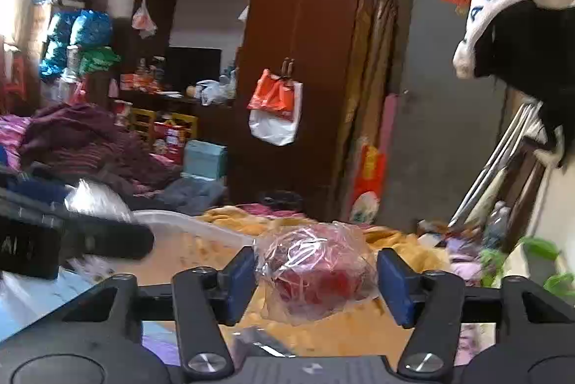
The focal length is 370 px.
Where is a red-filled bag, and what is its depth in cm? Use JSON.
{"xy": [318, 276], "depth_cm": 12.3}
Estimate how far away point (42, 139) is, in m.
1.069
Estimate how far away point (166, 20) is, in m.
3.043
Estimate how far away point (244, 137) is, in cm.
254.2
